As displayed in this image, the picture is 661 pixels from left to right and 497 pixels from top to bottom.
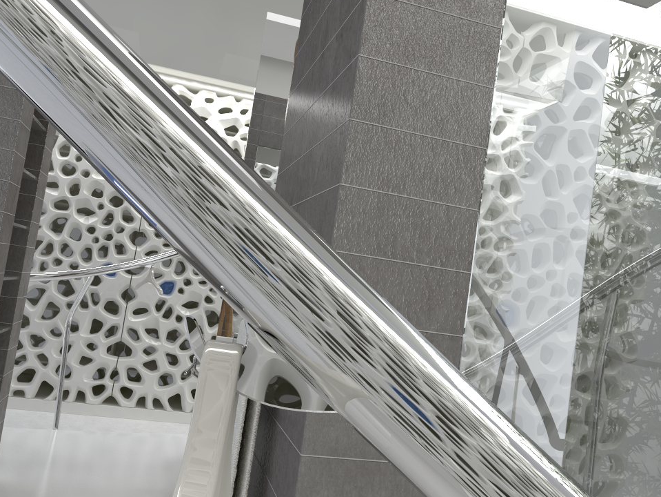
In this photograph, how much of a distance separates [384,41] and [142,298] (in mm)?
4765

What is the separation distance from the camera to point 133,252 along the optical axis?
556 cm

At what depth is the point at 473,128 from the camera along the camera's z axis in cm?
130

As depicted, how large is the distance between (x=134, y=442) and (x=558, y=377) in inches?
144

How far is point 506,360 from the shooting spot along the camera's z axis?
1307 millimetres

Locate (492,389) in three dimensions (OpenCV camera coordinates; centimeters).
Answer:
(34, 30, 130)

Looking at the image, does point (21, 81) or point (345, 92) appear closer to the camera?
point (21, 81)

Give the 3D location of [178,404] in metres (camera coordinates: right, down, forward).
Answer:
(-1.48, 1.52, 5.95)

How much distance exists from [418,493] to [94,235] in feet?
15.9

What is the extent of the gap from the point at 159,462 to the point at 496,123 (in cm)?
342

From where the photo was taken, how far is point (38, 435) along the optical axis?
4.13 metres

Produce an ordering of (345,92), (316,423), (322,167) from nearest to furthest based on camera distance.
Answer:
(316,423) → (345,92) → (322,167)

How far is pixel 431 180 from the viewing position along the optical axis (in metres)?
1.27

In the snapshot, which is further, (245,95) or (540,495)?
(245,95)

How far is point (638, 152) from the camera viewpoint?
1412 mm

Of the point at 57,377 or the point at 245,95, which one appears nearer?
the point at 57,377

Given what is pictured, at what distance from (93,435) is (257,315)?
4.51m

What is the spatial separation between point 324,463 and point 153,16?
4.99 meters

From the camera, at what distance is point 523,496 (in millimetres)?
291

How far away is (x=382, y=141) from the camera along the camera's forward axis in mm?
1245

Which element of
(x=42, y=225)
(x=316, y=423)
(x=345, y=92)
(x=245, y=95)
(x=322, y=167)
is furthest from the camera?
(x=245, y=95)

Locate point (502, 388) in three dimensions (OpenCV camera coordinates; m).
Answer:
(0.36, 0.30, 1.30)

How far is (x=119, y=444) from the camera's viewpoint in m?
4.19
